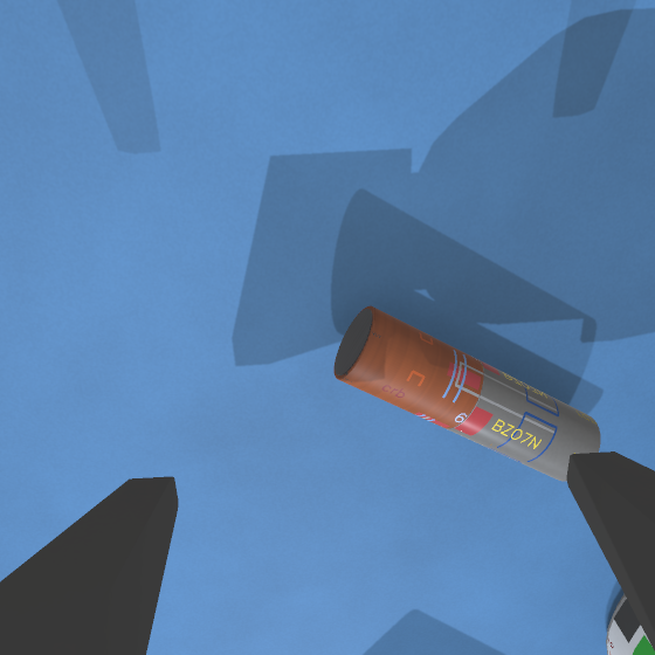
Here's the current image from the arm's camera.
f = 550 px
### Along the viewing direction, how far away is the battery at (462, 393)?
12.1 centimetres

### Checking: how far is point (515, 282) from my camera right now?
13.0 centimetres

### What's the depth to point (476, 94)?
11.3 centimetres

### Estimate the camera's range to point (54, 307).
12.5 centimetres

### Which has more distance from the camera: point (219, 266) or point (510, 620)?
point (510, 620)

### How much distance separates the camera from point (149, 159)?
11.4 centimetres

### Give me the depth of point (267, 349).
13.3 centimetres

